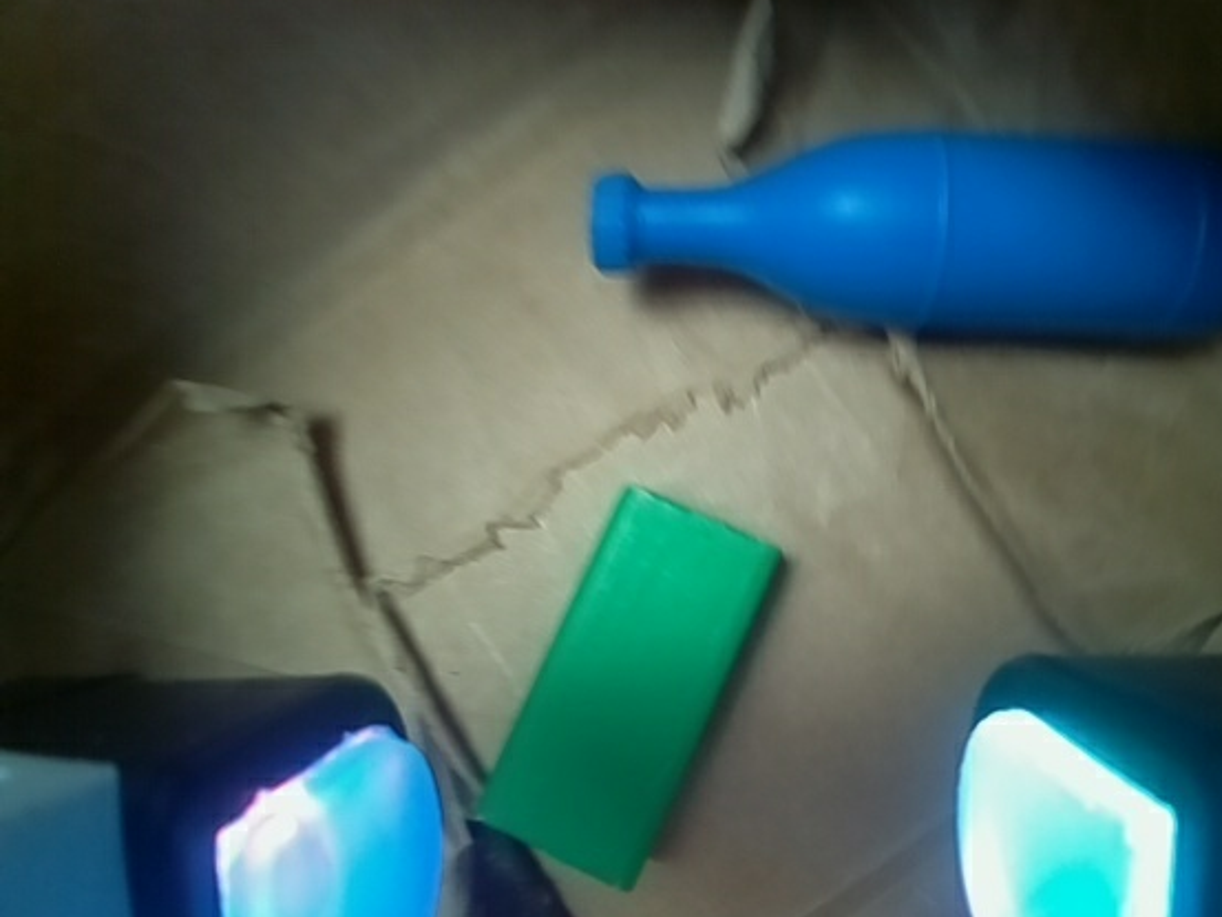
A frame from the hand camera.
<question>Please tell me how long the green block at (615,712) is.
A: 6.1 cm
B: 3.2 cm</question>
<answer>A</answer>
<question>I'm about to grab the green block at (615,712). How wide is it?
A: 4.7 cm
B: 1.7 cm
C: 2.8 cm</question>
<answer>C</answer>
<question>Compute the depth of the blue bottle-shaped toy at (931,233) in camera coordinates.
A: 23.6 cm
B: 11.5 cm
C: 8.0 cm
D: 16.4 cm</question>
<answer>B</answer>
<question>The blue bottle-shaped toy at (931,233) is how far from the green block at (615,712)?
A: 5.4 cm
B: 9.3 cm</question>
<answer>B</answer>
